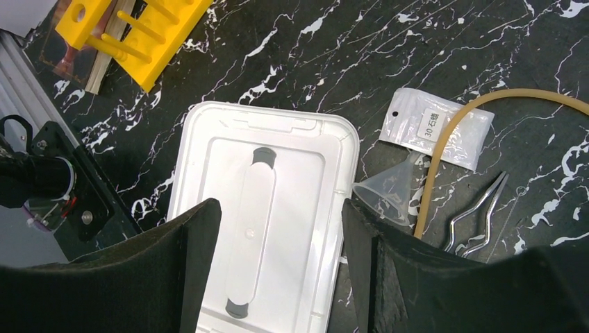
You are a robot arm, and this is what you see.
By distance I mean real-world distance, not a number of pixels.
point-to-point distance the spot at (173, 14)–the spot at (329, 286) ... 38 centimeters
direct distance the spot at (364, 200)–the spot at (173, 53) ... 32 centimeters
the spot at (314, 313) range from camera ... 32 centimeters
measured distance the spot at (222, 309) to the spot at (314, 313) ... 11 centimeters
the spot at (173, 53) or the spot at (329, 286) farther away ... The spot at (173, 53)
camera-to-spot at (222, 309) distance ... 36 centimeters
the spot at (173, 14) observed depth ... 38 centimeters
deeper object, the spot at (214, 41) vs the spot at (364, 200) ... The spot at (214, 41)
